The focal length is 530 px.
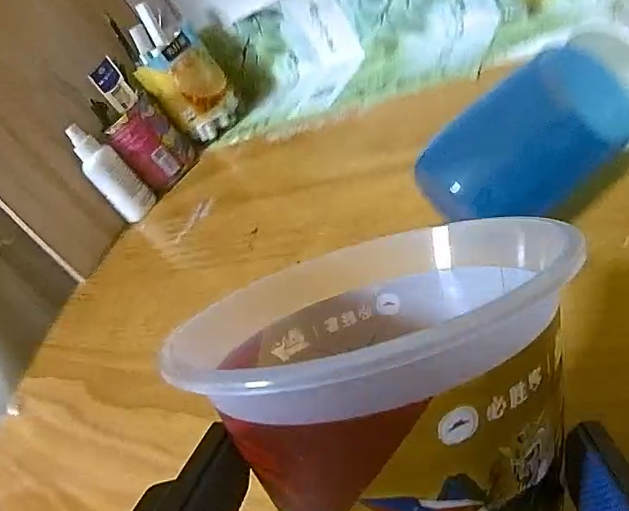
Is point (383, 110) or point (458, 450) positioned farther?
point (383, 110)

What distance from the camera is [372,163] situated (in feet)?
1.236

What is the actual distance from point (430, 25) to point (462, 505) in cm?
49.0

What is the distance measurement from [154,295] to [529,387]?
0.395m

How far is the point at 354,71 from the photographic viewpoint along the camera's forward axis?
52.4 centimetres

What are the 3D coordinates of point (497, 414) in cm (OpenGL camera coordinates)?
(2.8, -2.5, -7.7)

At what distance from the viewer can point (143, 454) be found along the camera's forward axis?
0.305 metres

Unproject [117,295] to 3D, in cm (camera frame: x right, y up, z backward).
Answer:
(-19.1, -3.5, -48.7)

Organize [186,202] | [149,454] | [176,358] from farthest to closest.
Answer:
[186,202]
[149,454]
[176,358]

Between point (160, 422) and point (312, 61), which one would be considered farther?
point (312, 61)

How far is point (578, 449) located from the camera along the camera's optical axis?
3.70 inches

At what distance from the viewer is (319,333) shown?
0.126 metres

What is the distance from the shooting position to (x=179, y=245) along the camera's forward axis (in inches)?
18.70

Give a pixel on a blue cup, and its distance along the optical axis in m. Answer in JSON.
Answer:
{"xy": [531, 146], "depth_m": 0.227}

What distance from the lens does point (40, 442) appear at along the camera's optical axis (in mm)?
402

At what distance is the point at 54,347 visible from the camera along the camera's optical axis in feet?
1.674

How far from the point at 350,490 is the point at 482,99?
0.219m

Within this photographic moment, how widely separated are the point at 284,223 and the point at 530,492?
0.317 meters

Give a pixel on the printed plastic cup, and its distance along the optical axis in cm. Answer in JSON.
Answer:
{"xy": [426, 456], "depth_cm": 7.6}
